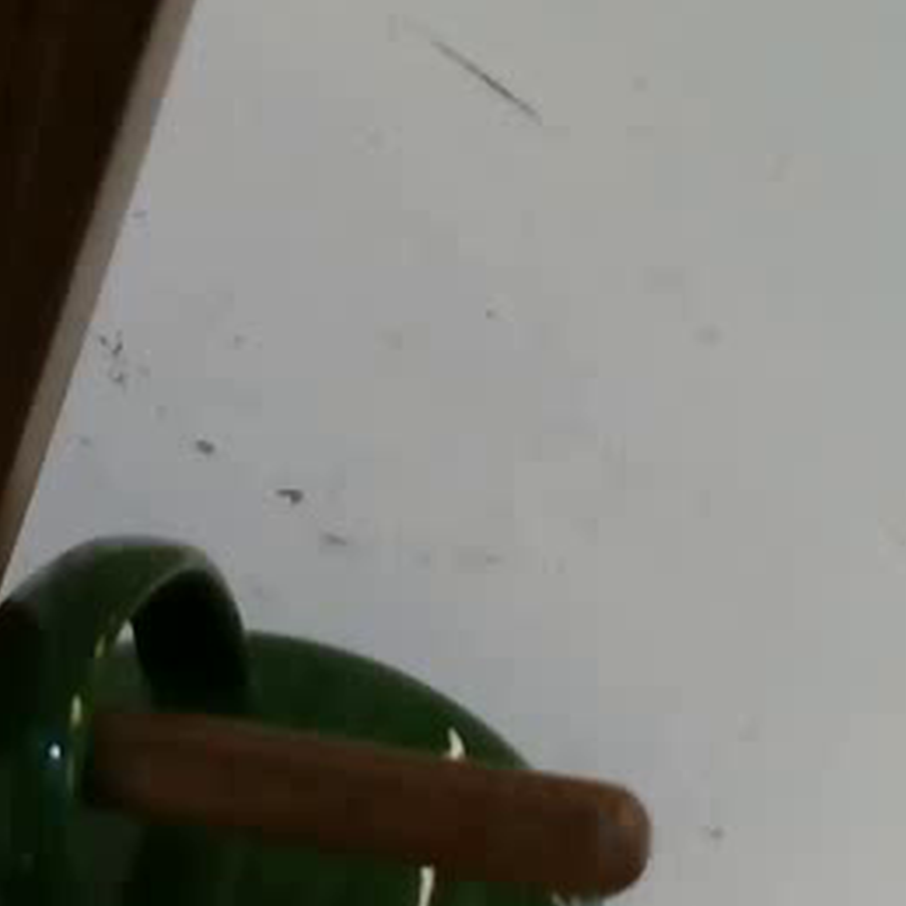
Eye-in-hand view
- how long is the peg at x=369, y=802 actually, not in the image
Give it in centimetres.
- 4.5 cm
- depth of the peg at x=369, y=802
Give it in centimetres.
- 16.2 cm
